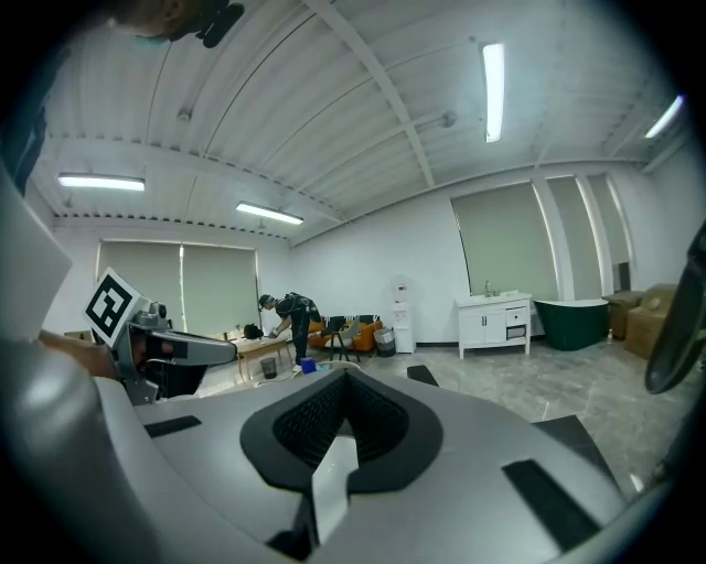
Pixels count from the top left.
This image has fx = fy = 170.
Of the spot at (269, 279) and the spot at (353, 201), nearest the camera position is the spot at (353, 201).
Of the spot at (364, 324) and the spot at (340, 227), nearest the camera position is the spot at (364, 324).
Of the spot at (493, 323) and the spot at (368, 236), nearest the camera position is the spot at (493, 323).
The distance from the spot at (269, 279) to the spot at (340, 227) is 6.9 ft.
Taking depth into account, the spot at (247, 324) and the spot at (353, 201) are 11.3 ft apart.
